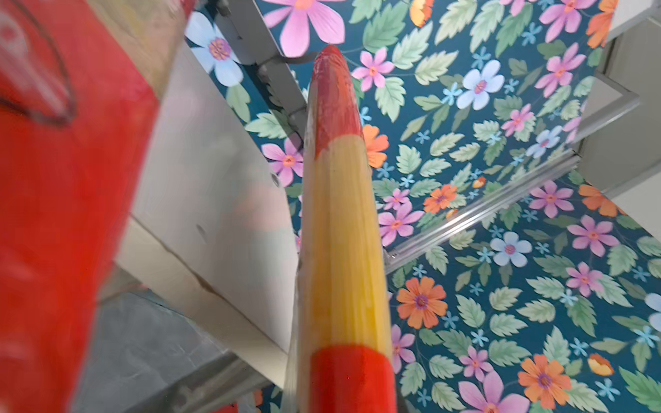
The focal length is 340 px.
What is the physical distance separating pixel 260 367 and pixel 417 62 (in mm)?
467

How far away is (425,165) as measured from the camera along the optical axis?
0.664 meters

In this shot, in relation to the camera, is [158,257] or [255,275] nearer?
[158,257]

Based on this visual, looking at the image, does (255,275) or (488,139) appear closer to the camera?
(255,275)

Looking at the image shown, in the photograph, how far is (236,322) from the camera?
0.451ft

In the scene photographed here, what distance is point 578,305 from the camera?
2.129 ft

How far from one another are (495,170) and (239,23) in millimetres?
625

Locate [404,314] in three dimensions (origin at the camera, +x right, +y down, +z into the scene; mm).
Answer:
(179, 244, 786)

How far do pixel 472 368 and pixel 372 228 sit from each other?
0.729 metres

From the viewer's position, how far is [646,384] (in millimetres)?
549

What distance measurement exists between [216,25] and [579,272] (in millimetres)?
793

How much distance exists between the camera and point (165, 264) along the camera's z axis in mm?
115

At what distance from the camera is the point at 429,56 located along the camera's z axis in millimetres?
497

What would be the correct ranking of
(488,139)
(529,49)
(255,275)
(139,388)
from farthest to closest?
(488,139) → (529,49) → (139,388) → (255,275)

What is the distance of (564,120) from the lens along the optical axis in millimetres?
699

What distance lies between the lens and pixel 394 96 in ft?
1.734

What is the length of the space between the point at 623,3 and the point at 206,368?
3.153 feet

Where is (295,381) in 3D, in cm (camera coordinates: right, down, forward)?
(-0.7, 3.4, 7.0)

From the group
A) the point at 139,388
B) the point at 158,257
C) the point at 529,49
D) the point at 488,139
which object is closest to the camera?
the point at 158,257

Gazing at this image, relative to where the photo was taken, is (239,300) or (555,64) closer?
(239,300)

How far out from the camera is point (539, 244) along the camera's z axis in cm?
73.8

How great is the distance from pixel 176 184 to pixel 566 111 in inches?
31.54

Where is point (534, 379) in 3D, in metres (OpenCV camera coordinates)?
(0.401, 0.319, 0.620)
